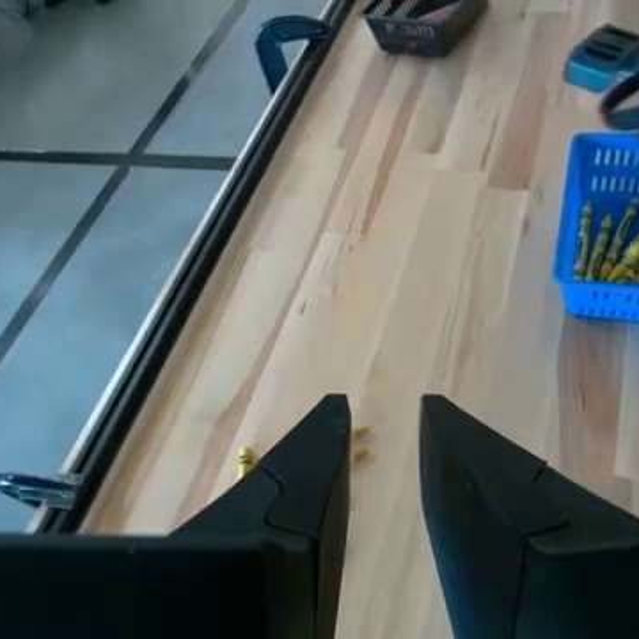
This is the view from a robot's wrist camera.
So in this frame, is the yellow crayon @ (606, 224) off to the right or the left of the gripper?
right
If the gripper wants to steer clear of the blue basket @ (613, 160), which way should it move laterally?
left
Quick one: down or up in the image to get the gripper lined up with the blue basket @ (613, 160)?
up
